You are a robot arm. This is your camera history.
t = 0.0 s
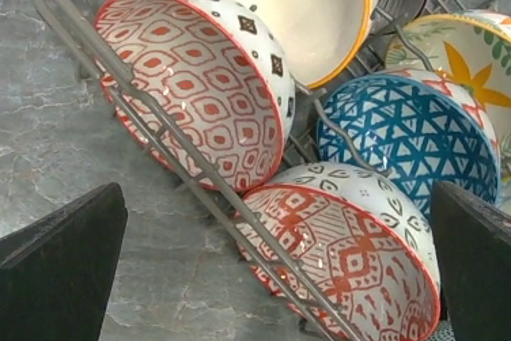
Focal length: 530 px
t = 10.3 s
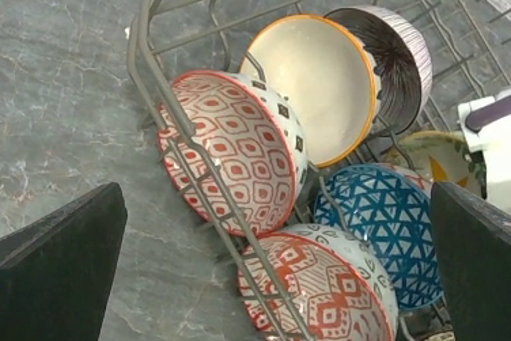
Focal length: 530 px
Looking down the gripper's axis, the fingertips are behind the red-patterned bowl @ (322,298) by 5 cm.
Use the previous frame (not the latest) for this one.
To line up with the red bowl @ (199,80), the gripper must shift left.
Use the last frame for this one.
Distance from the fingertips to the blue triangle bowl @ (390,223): 24 cm.
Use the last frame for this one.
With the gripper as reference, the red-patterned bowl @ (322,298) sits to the right.
